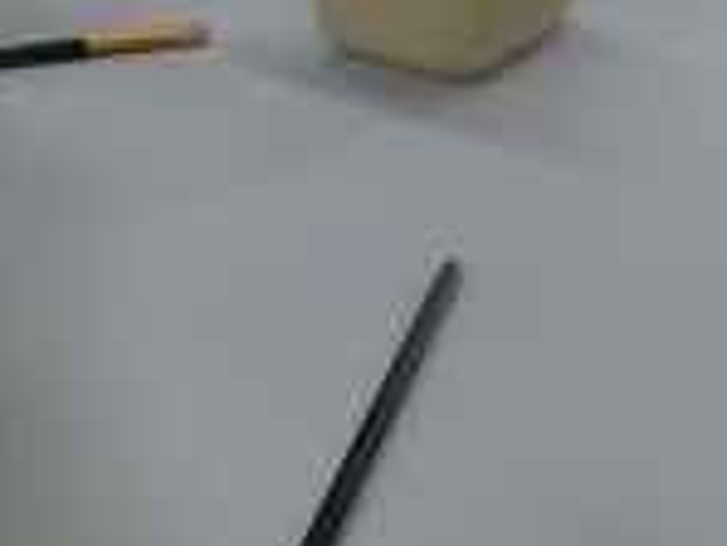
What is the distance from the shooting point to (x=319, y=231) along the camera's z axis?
0.316 m

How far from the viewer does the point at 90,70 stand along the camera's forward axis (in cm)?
41.9

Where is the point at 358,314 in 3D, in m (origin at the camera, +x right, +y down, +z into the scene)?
(-0.001, 0.011, 0.284)

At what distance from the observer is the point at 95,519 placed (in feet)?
0.775

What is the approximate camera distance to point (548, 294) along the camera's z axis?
0.282 m

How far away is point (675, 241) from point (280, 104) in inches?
6.15

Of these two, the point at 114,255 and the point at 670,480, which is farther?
the point at 114,255

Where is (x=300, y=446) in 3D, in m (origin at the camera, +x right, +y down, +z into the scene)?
(-0.014, 0.039, 0.247)

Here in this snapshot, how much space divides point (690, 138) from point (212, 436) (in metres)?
0.184

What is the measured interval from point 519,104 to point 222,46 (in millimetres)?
133

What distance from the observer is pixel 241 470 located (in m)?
0.244

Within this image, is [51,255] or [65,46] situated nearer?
[51,255]

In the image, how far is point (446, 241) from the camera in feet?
1.002

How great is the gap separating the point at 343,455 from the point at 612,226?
0.110m

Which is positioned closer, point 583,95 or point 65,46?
point 583,95

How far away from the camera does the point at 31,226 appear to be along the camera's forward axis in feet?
1.089

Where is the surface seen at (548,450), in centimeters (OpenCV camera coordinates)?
(4.2, 3.9, 23.9)

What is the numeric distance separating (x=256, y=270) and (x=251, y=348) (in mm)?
34

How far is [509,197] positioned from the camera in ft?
1.051

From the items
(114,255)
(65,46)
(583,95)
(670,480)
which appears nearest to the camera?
(670,480)

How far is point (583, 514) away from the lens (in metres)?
0.224

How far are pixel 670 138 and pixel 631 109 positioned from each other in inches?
0.91

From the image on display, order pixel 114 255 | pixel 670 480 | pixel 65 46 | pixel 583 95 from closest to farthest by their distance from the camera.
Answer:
pixel 670 480, pixel 114 255, pixel 583 95, pixel 65 46
